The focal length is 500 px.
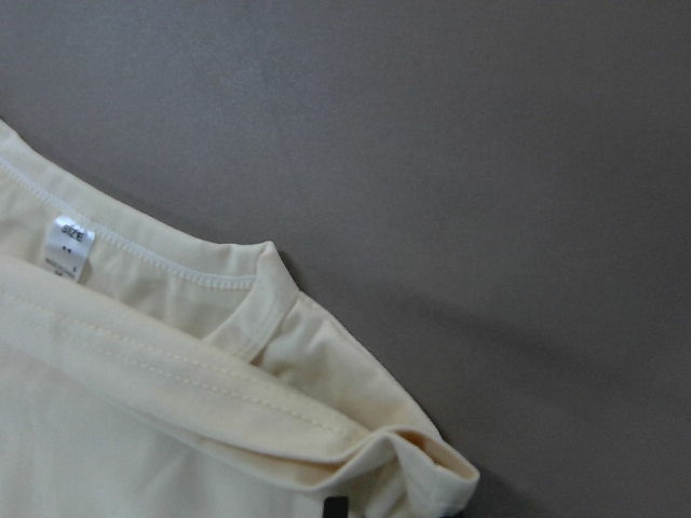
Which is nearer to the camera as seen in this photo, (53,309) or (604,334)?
(604,334)

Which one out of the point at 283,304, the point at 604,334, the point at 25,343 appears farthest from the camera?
the point at 25,343

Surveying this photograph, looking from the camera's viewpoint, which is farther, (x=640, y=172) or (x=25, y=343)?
(x=25, y=343)

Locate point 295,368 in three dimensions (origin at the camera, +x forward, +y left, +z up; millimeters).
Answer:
(168, 17, -38)

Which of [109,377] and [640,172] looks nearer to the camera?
[640,172]

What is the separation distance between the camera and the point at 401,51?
174mm

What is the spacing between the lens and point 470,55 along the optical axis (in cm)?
16.8

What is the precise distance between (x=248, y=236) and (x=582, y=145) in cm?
11.5

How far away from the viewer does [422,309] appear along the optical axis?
0.163 meters

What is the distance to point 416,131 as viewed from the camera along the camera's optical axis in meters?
0.169

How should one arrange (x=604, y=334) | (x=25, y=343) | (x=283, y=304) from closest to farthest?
(x=604, y=334) < (x=283, y=304) < (x=25, y=343)

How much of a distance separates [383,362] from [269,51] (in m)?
0.120

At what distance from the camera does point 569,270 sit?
154mm

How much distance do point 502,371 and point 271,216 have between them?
9.3cm

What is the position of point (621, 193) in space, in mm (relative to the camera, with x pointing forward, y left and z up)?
(152, -84, 19)

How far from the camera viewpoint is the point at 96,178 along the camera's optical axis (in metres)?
0.196

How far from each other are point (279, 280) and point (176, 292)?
0.041 meters

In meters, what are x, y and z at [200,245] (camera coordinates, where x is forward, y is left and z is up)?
(0.182, 0.054, 0.004)

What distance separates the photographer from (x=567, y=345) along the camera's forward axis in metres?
0.152

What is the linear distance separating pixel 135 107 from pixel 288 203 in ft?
0.252

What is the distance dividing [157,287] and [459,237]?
11.1cm

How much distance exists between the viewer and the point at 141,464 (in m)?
0.181

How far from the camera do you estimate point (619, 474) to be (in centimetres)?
14.5
